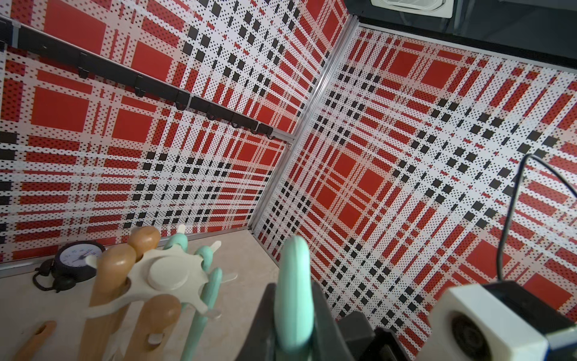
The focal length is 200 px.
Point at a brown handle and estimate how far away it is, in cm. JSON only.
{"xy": [159, 316], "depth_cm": 11.9}
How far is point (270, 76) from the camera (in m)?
0.66
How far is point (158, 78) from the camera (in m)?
0.46
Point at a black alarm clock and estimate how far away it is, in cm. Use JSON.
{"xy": [69, 268], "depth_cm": 44.9}
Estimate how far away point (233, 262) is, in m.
0.75
